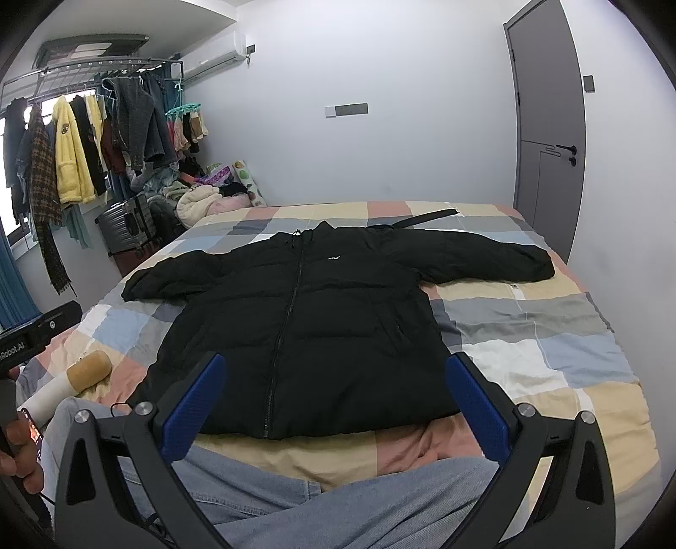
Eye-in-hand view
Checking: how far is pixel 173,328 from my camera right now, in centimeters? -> 51.5 centimeters
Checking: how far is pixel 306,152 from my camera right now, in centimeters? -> 201.8 centimeters
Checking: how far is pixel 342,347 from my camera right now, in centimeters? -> 40.7 centimeters
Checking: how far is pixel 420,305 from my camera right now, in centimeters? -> 47.7 centimeters
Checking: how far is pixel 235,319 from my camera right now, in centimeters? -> 51.2 centimeters
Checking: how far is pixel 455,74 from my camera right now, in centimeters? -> 136.8 centimeters
